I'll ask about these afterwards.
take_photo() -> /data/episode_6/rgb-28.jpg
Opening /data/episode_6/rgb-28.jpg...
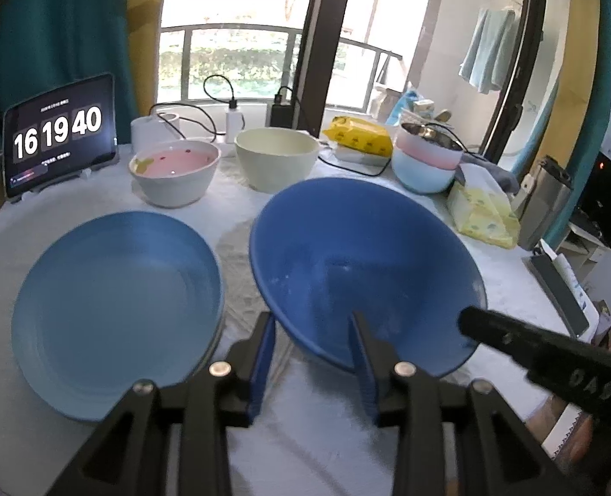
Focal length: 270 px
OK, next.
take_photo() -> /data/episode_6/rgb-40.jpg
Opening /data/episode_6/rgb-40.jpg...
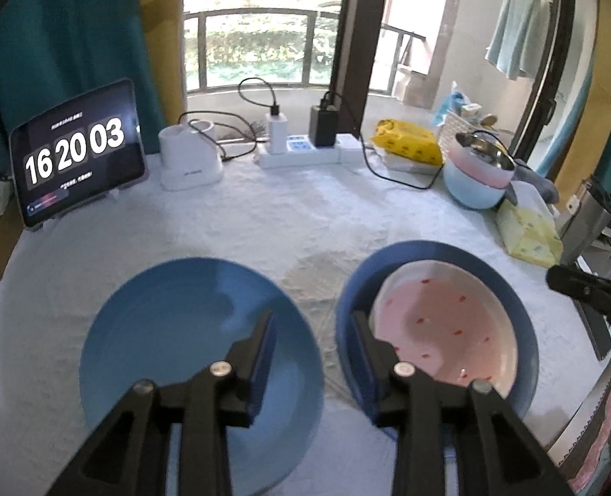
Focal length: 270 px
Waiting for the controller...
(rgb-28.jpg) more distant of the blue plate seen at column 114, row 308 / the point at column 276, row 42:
point at column 276, row 42
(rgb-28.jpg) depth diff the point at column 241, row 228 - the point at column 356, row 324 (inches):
7.4
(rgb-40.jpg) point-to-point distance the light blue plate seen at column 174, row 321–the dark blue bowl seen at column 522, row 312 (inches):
12.0
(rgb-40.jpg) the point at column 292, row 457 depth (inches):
4.9
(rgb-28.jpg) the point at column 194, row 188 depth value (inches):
11.2
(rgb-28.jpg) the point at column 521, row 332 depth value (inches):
3.6
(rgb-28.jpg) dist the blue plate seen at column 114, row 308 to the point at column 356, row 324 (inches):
7.9
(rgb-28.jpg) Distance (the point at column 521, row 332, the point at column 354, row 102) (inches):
96.2
